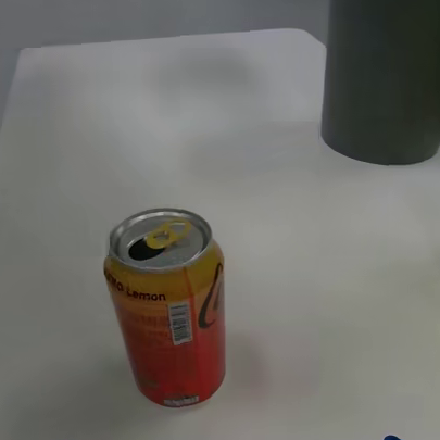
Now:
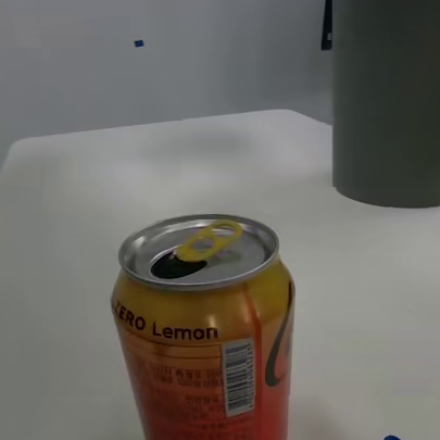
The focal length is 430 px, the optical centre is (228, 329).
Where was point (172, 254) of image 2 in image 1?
[143, 240]
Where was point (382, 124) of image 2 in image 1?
[366, 84]
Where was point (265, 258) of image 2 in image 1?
[203, 247]
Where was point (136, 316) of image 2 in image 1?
[117, 281]
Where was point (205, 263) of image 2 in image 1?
[164, 249]
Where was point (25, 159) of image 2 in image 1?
[35, 75]
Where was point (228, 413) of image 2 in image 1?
[175, 343]
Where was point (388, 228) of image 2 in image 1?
[358, 185]
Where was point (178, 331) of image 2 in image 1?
[142, 294]
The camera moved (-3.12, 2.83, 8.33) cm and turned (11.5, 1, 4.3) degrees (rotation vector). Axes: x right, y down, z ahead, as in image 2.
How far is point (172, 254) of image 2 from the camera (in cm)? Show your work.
Same point in image 1: (143, 240)
Lens distortion: small
Corrected for the turn = (143, 240) rotated by (-11.5, -1, -4.3) degrees = (134, 334)
Disparity in y = 334 − 254 = 80 px
Pixels from centre = 334 − 329 = 5 px
Depth = (focal length × move down − pixels from centre × move ahead) ÷ disparity = (430 × 2.83 − 5 × 8.33) ÷ 80 = (1216.9 − 41.65) ÷ 80 = 1175.25 ÷ 80 = 14.7 cm
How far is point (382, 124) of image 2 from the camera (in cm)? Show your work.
Same point in image 1: (366, 84)
Lens distortion: small
Corrected for the turn = (366, 84) rotated by (-11.5, -1, -4.3) degrees = (332, 180)
Disparity in y = 180 − 124 = 56 px
Pixels from centre = 180 − 329 = -149 px
Depth = (focal length × move down − pixels from centre × move ahead) ÷ disparity = (430 × 2.83 − (-149) × 8.33) ÷ 56 = (1216.9 − (-1241.17)) ÷ 56 = 2458.07 ÷ 56 = 43.9 cm
